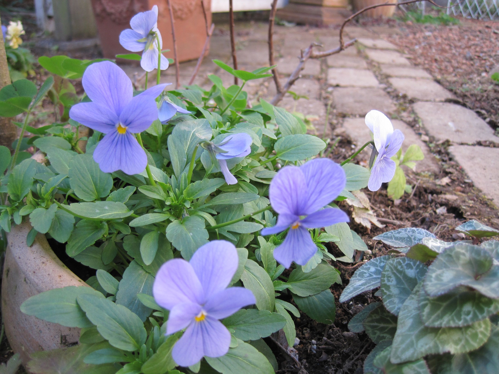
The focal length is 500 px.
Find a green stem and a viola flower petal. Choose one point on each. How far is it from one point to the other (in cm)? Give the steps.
Green stem: pixel (238, 219), depth ≈ 22.7 cm
Viola flower petal: pixel (215, 266), depth ≈ 18.6 cm
Offset in the image plane ≈ 1.6 cm
Depth offset = 22.7 - 18.6 = 4.1 cm
Distance = √(offset in the image plane² + depth offset²) = √(1.6² + 4.1²) = 4.4 cm
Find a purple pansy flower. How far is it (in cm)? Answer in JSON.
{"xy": [200, 300], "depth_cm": 18.4}
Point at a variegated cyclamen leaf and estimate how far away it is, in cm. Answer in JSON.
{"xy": [432, 336], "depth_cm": 20.3}
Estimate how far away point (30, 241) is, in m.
0.254
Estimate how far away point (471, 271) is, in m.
0.210
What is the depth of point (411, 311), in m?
0.213
